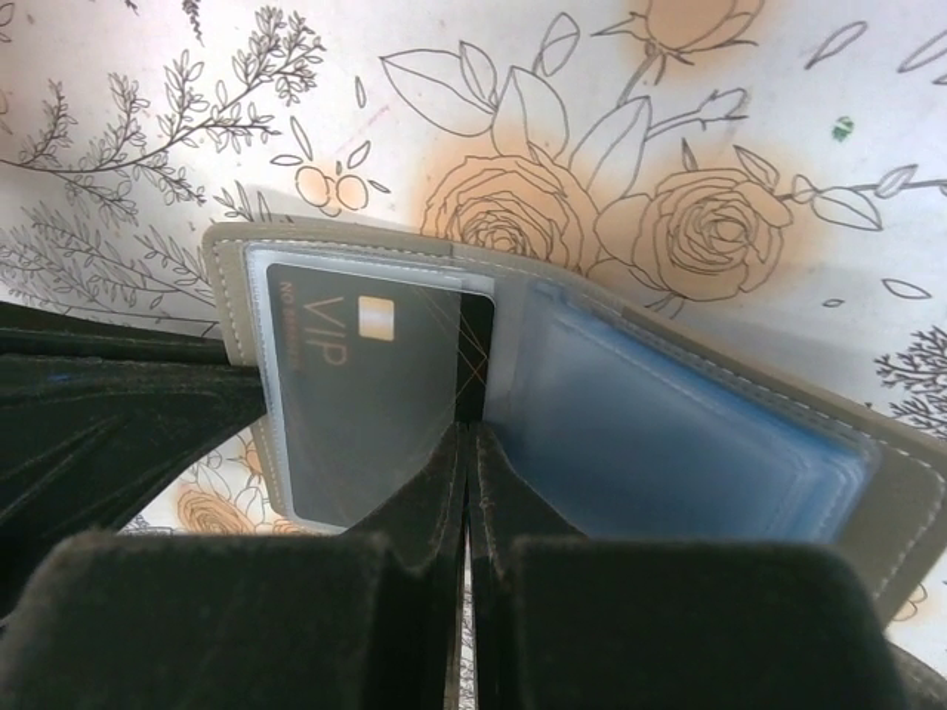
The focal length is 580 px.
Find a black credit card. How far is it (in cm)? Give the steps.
Position in the image: (382, 358)
Endpoints: (280, 391), (481, 414)
Apparent size = sqrt((481 - 280)^2 + (414 - 391)^2) = 202 px
Real size: about 5.4 cm
Depth = focal length * real size / apparent size = 580 * 5.4 / 202 = 15.5 cm
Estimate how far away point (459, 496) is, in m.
0.097
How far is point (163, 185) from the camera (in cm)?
15.2
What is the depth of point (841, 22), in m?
0.088
